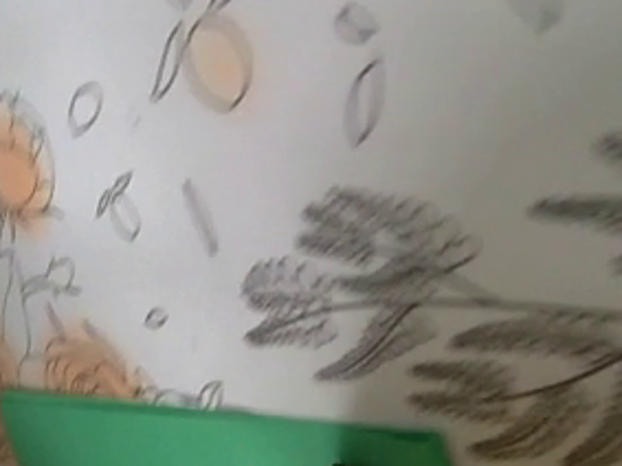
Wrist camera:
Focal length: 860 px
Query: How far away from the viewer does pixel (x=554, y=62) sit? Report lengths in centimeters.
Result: 6.3 centimeters
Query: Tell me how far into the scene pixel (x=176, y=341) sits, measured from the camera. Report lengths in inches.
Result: 4.3 inches
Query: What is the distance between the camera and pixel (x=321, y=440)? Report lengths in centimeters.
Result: 9.6 centimeters
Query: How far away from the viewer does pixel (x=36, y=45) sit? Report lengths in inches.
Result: 4.2 inches
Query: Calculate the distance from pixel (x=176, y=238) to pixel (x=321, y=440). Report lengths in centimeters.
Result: 2.8 centimeters
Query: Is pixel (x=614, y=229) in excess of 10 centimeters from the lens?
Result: no
